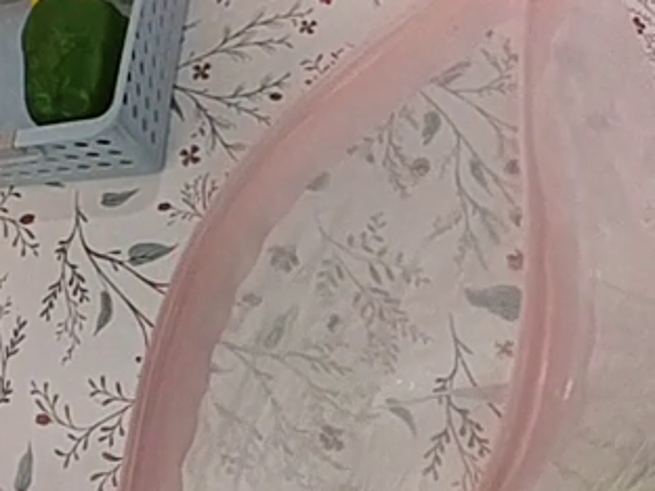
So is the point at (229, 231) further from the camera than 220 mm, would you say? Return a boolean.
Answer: True
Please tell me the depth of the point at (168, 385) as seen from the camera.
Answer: About 372 mm from the camera.
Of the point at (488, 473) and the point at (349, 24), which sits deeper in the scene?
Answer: The point at (349, 24) is deeper.
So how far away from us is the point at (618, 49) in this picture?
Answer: Approximately 409 mm.
